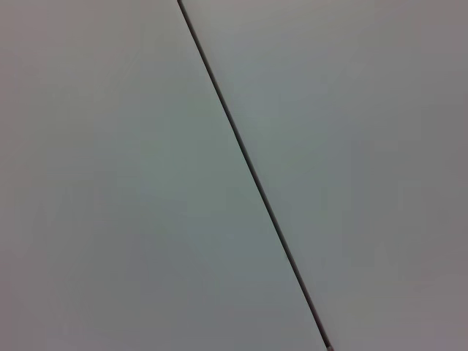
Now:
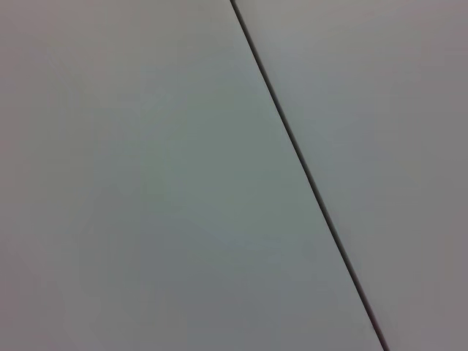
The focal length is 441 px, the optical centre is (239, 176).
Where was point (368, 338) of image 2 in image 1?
[283, 267]
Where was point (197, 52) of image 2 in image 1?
[133, 18]
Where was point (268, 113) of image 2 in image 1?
[200, 76]
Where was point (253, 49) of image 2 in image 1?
[186, 17]
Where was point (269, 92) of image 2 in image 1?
[201, 57]
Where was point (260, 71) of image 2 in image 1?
[192, 38]
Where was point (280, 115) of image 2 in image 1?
[210, 79]
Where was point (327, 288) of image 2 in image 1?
[249, 227]
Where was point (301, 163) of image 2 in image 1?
[229, 121]
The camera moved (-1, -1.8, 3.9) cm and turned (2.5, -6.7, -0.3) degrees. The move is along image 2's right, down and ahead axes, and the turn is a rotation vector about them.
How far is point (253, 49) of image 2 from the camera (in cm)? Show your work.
Match in image 1: (186, 17)
Lens distortion: small
With the camera's turn undone = (186, 17) rotated by (-2.5, 6.7, 0.3) degrees = (239, 39)
Shift in x = 239 - 253 = -14 px
Pixels from centre = 239 - 239 = 0 px
Depth = (focal length * move right - pixels from centre * move ahead) / shift = (441 * (-1) - 0 * 3.9) / (-14) = (-441 - 0) / (-14) = -441 / (-14) = 31.5 cm
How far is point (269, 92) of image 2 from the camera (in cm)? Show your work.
Match in image 1: (201, 57)
Lens distortion: small
With the camera's turn undone = (201, 57) rotated by (-2.5, 6.7, 0.3) degrees = (253, 78)
Shift in x = 253 - 269 = -16 px
Pixels from centre = 253 - 239 = 14 px
Depth = (focal length * move right - pixels from centre * move ahead) / shift = (441 * (-1) - 14 * 3.9) / (-16) = (-441 - 54.6) / (-16) = -495.6 / (-16) = 31.0 cm
